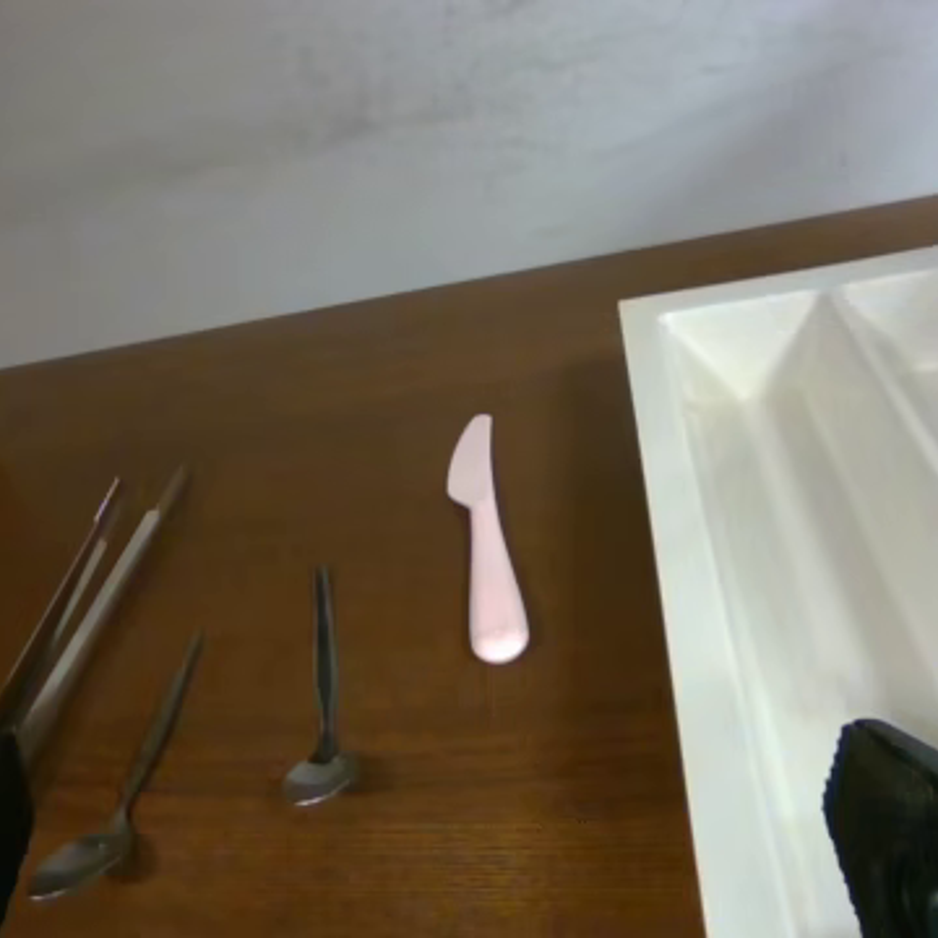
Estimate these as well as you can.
The pale plastic knife @ x=498, y=629 within 16 centimeters of the fingers' ends? True or false?
false
The large metal spoon @ x=100, y=850 within 10 centimeters of the fingers' ends? True or false?
false
